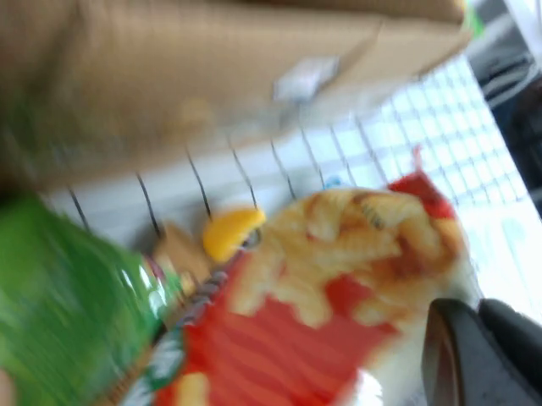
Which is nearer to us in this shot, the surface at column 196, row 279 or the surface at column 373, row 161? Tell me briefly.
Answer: The surface at column 196, row 279 sits closer.
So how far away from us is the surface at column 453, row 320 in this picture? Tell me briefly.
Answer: Roughly 99 millimetres.
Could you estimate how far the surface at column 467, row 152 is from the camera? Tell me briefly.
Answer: Approximately 783 millimetres.
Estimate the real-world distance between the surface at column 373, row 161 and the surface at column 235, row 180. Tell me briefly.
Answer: It's about 220 millimetres.
